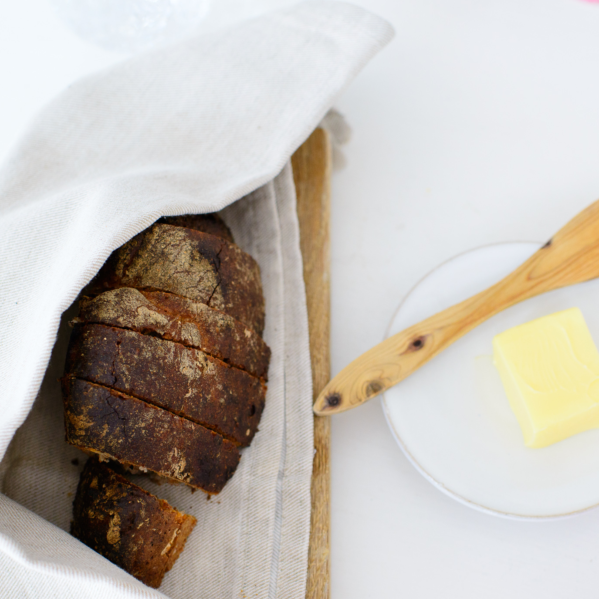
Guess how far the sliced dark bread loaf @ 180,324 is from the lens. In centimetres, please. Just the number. 32.5
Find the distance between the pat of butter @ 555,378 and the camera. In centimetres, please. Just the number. 35.0
